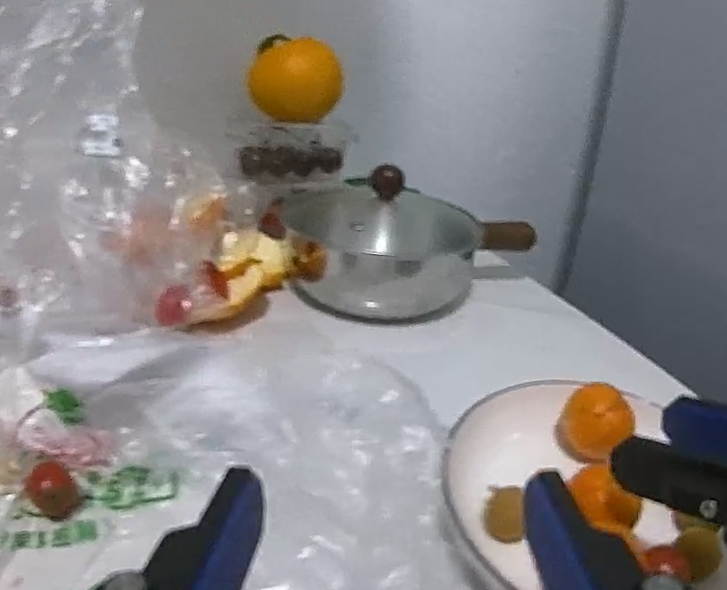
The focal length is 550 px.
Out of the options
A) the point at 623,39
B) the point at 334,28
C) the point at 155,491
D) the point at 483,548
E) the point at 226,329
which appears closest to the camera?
the point at 483,548

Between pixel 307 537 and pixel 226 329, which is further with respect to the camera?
pixel 226 329

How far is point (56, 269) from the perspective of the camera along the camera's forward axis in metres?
0.30

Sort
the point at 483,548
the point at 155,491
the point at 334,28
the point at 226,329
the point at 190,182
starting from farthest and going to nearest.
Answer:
the point at 334,28 > the point at 190,182 > the point at 226,329 > the point at 155,491 > the point at 483,548

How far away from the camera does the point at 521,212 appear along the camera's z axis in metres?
0.87

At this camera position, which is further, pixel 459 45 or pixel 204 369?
pixel 459 45

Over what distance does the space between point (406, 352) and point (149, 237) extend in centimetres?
19.6

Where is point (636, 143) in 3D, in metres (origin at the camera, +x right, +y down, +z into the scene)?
(0.308, -0.180, 0.558)

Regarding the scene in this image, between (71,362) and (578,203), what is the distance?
87.8 centimetres

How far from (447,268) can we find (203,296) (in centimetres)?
17.9

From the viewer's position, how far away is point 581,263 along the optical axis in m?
0.66

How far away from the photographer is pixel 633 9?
0.52 m

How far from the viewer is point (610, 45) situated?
801mm

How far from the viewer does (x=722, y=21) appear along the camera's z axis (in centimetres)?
42.6

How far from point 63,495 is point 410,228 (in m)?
0.35

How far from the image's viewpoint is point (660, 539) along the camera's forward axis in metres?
0.23

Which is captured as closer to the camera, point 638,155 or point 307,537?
point 307,537

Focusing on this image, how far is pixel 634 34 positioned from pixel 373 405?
535 mm

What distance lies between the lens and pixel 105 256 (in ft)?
1.06

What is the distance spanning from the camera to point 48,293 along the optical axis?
299 mm

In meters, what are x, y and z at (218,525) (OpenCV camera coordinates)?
(-0.028, 0.043, 0.094)

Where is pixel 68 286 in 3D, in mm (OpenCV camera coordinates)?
(-181, -9, 305)

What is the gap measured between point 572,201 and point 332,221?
613mm
